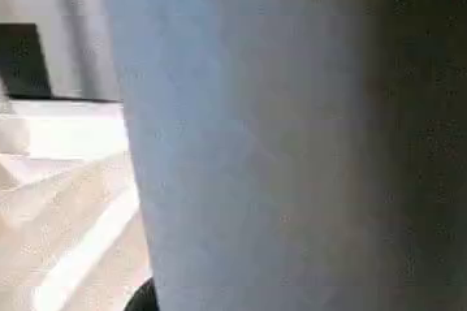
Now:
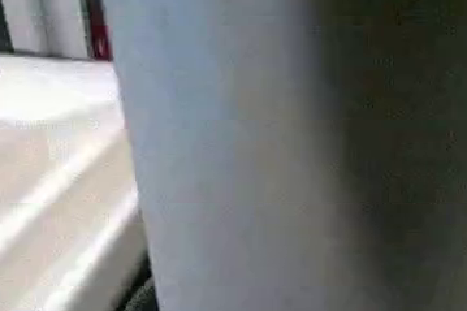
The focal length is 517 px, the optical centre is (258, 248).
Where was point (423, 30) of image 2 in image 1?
on the gripper
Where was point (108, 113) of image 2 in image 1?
hidden
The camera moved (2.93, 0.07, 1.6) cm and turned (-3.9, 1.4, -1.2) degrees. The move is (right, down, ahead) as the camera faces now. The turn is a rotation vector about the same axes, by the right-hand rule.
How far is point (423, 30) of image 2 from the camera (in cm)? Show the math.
Match in image 1: it moves with the camera, so can't triangulate
Estimated depth ≈ 3.4 cm
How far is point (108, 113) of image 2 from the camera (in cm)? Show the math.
Match in image 1: hidden, so can't triangulate
Estimated depth ≈ 51.6 cm
